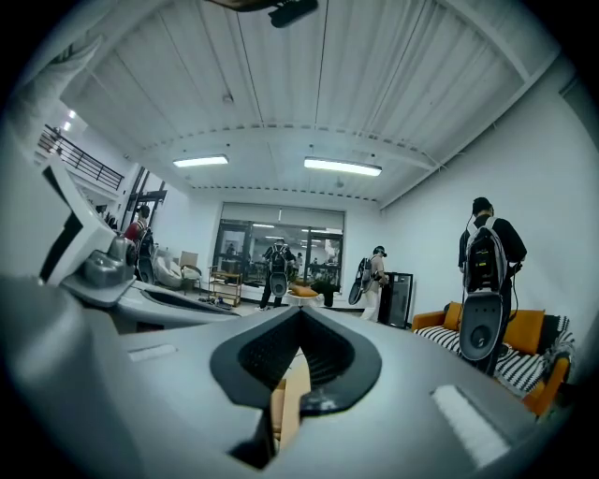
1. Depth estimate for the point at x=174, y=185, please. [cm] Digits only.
292.4
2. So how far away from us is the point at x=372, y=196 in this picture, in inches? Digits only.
123.7
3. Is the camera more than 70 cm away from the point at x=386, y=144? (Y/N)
Y
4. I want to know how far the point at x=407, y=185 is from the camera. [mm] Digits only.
2195
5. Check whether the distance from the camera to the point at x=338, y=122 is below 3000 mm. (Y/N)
Y
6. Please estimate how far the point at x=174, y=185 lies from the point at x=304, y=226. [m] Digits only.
3.716
